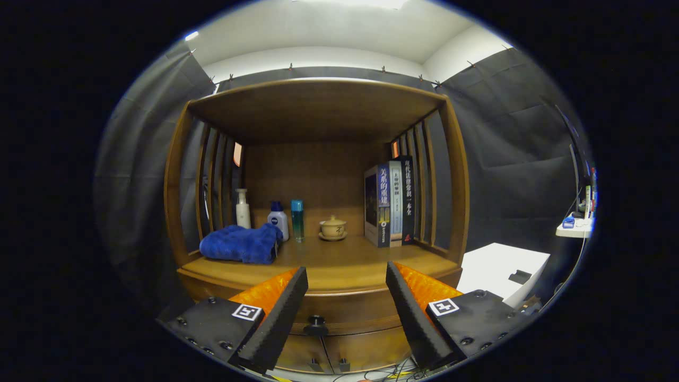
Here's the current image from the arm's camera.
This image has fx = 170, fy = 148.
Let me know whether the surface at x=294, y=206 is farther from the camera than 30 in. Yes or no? No.
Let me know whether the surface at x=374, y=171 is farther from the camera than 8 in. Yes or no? Yes.
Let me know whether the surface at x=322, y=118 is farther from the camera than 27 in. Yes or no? No.
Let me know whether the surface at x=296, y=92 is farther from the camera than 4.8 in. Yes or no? Yes.
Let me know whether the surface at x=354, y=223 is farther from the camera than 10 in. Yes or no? Yes.
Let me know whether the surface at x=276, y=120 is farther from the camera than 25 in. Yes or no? No.
